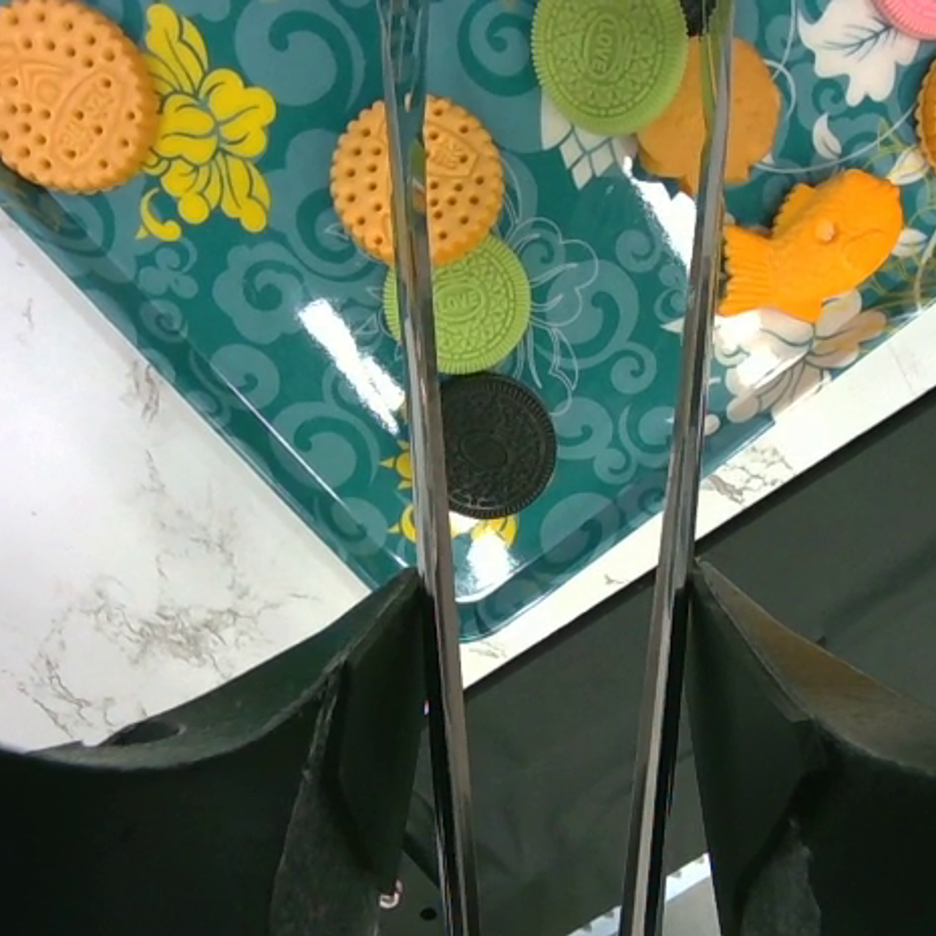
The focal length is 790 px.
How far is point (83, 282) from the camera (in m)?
0.222
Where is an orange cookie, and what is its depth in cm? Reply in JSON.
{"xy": [59, 81], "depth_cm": 20.8}
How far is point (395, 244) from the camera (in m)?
0.224
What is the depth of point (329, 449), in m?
0.256
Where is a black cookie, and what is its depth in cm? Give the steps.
Pixel: (498, 427)
Opposite edges: (494, 374), (505, 514)
Apparent size = sqrt((505 - 494)**2 + (514 - 374)**2) = 140 px
True size ~ 4.5 cm
Distance from the camera = focal length * true size / apparent size = 790 * 4.5 / 140 = 25.4 cm
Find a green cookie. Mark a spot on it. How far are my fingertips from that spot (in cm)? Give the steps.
Where the fingertips would meet: at (552, 584), depth ~ 14.9 cm
Green cookie: at (610, 59), depth ~ 21.2 cm
Ahead = object depth - fingertip depth = 21.2 - 14.9 = 6.3 cm
Right of the fingertips ~ 1.5 cm
Down from the fingertips ~ -13.4 cm
Straight-line distance = sqrt(ahead**2 + right**2 + down**2) = sqrt(6.3**2 + 1.5**2 + (-13.4)**2) = 14.9 cm
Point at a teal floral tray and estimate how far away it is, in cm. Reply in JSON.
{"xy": [220, 260], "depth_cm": 23.5}
